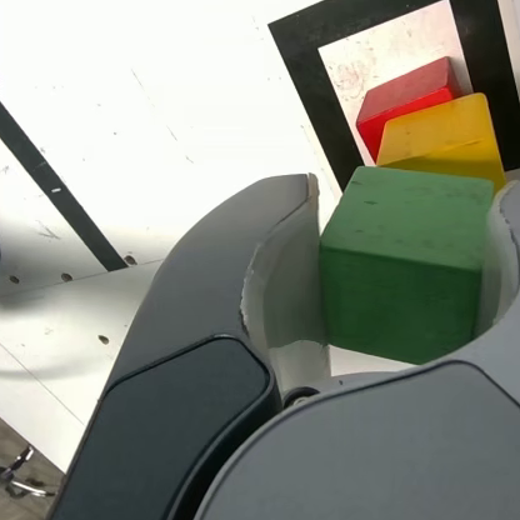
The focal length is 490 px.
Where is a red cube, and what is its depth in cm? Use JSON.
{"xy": [428, 86], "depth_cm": 19.7}
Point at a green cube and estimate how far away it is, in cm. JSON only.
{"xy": [403, 240], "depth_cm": 11.5}
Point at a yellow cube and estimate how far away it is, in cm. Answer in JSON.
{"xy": [444, 138], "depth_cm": 16.6}
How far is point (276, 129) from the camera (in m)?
0.26
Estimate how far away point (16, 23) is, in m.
0.25
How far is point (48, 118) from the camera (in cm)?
28.1
